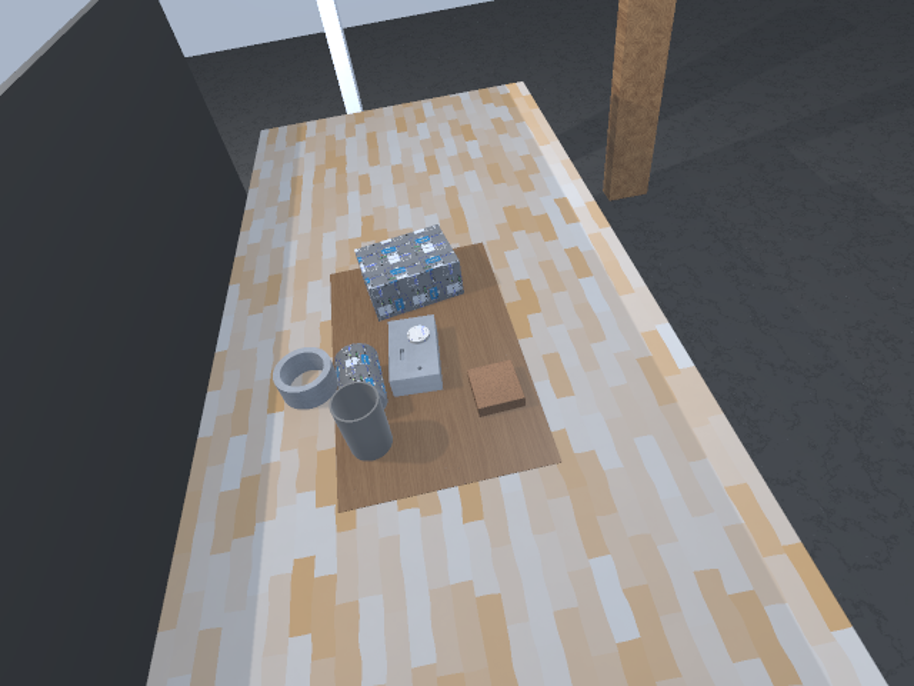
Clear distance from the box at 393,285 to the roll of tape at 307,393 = 13 cm
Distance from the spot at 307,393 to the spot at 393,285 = 25 cm
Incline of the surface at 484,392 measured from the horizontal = 0°
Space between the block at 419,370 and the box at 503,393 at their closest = 4 cm
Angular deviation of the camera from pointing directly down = 43°
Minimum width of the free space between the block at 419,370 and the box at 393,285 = 5 cm
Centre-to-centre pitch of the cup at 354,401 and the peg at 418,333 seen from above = 20 cm
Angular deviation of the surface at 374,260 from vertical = 90°
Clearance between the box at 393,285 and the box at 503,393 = 20 cm
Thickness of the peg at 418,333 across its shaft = 4 cm
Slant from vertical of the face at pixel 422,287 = 0°
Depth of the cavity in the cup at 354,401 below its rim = 11 cm
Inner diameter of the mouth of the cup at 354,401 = 7 cm
